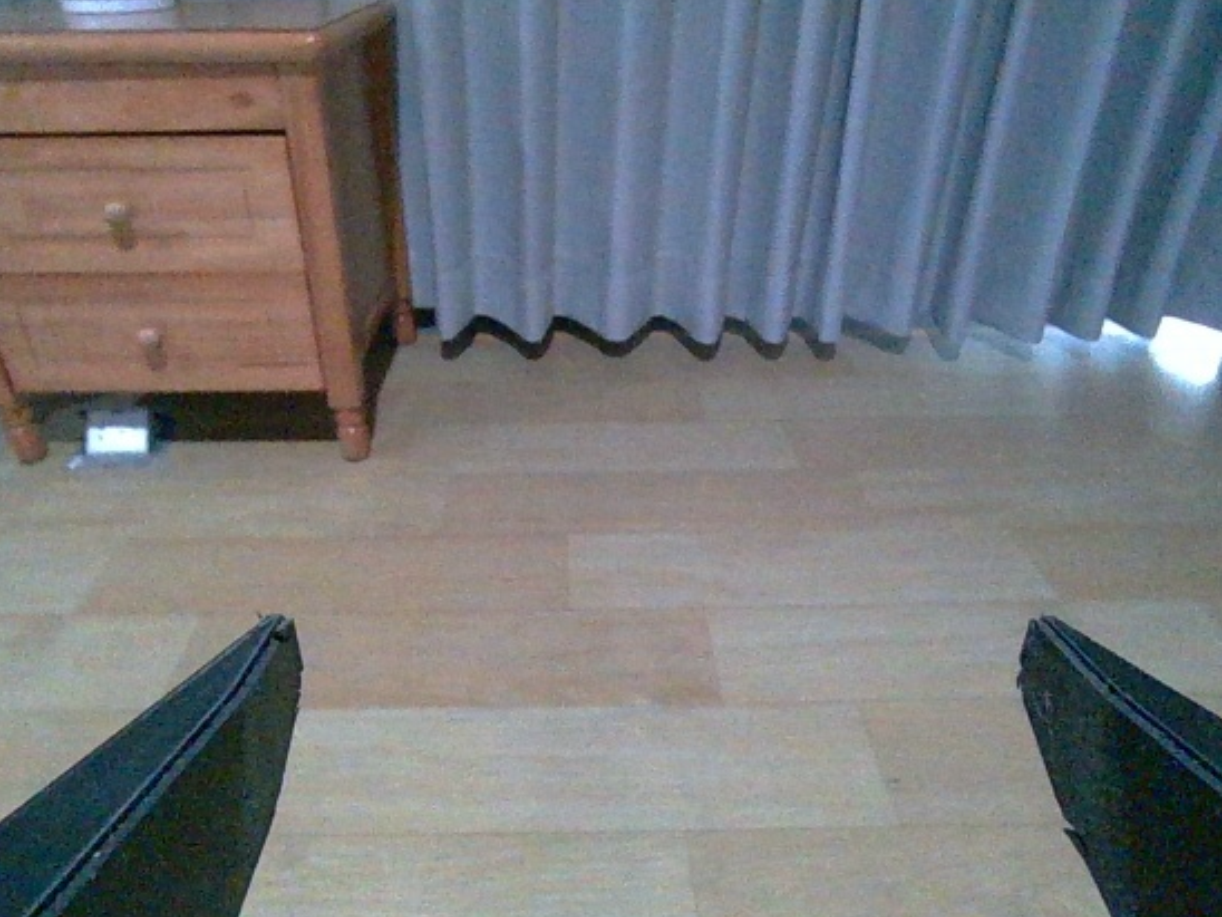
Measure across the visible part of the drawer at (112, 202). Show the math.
Real size ≈ 14.0 cm
Edges: (112, 139), (112, 271)
Size in pixels = 271 − 139 = 132 px
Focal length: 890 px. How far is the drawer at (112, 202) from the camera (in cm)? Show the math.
Depth = focal length × real size / size in pixels = 890 × 14.0 / 132 = 94.4 cm
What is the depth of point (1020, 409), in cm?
127.1
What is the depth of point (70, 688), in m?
0.828
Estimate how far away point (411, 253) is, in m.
1.347
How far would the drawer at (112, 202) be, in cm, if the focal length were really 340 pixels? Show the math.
Depth = focal length × real size / size in pixels = 340 × 14.0 / 132 = 36.1 cm
